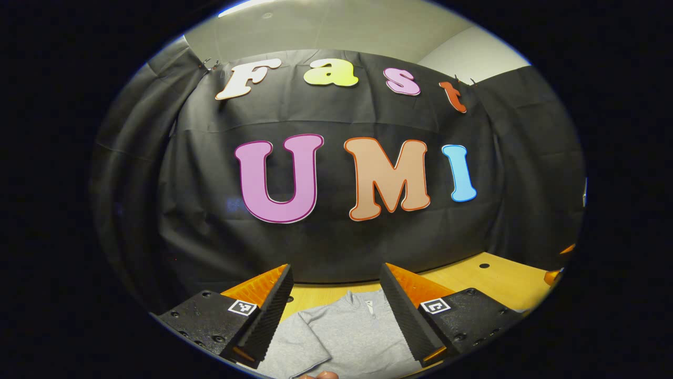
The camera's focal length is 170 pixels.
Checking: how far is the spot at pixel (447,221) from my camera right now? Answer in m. That's 0.546 metres.
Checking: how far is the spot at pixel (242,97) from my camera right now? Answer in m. That's 0.517 metres.
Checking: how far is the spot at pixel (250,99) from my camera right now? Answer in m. That's 0.521 metres.
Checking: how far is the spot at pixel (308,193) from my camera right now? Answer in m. That's 0.521 metres.
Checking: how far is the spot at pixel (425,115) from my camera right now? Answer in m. That's 0.558 metres.
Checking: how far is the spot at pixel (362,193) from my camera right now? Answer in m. That's 0.530 metres.
